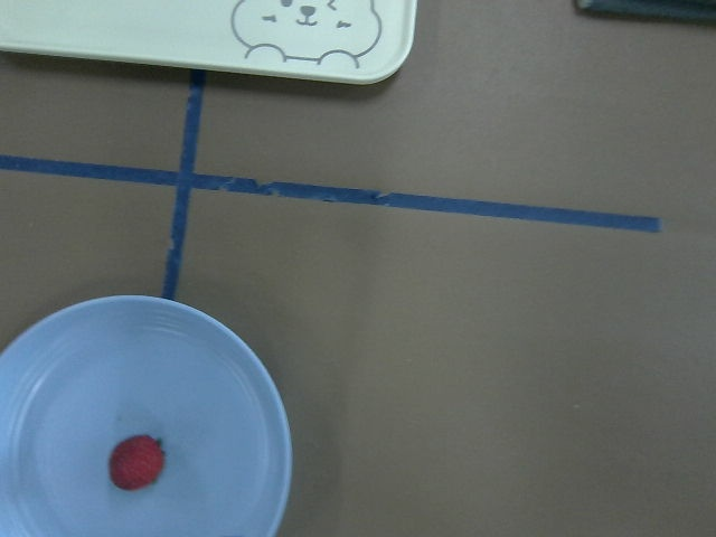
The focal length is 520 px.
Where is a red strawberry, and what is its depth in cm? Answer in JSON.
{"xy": [138, 458], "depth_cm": 31.6}
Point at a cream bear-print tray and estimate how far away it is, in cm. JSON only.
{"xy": [356, 41], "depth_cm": 35.7}
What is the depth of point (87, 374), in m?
0.335
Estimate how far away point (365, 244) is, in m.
0.349
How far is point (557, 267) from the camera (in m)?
0.348
